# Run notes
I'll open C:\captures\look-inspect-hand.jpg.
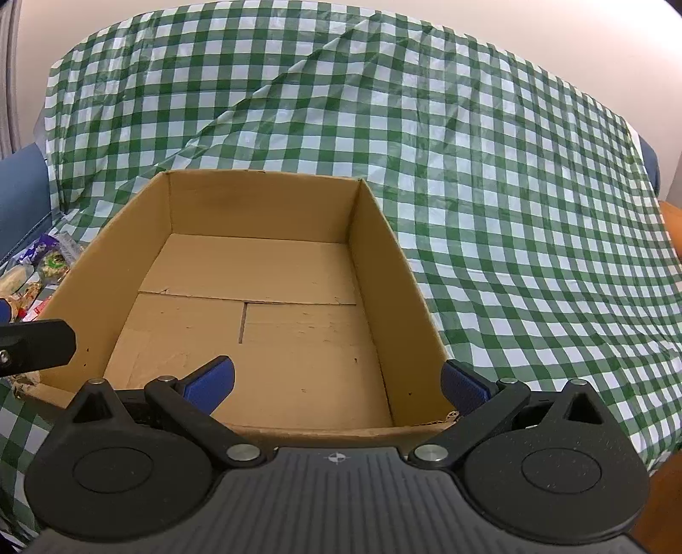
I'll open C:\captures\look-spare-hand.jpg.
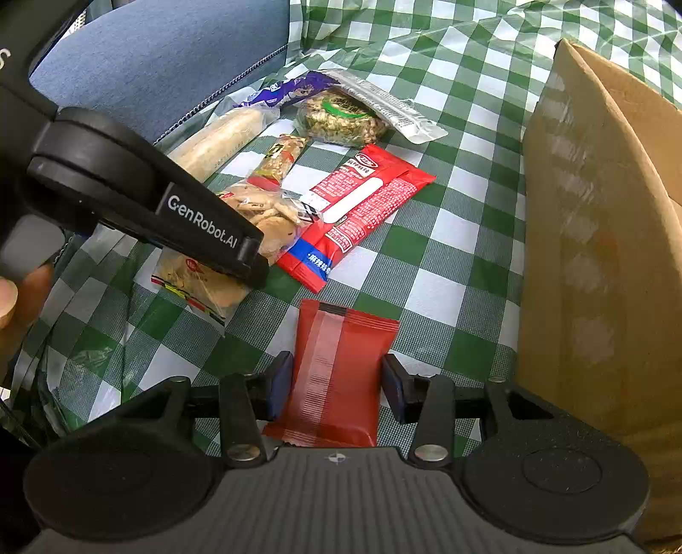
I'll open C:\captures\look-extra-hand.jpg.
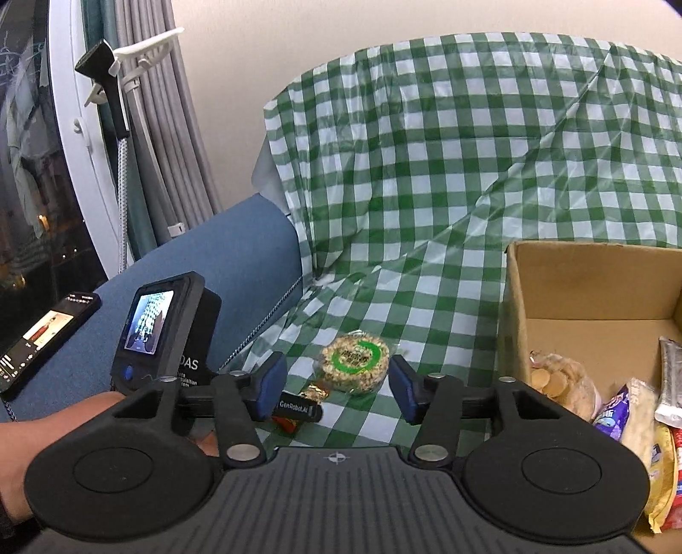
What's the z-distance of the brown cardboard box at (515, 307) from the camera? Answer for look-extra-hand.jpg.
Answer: 8.8 in.
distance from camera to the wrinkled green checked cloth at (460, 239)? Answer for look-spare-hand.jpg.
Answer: 8.4 in.
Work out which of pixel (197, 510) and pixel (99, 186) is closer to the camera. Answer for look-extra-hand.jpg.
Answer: Pixel (197, 510).
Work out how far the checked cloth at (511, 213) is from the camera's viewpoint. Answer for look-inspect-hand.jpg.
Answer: 22.4 in.
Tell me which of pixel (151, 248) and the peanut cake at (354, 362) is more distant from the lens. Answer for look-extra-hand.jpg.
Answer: Pixel (151, 248).
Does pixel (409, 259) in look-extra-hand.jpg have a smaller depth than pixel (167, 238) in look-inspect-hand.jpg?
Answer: No.
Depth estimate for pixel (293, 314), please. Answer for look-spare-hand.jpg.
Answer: 7.3 in.
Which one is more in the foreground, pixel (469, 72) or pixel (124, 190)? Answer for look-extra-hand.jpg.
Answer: Pixel (469, 72).
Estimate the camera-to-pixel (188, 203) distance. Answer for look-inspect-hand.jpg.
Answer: 15.8 in.
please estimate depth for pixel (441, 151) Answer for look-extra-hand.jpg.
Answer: 19.7 in.
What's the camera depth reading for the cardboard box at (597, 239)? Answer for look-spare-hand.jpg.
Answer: 4.1 in.
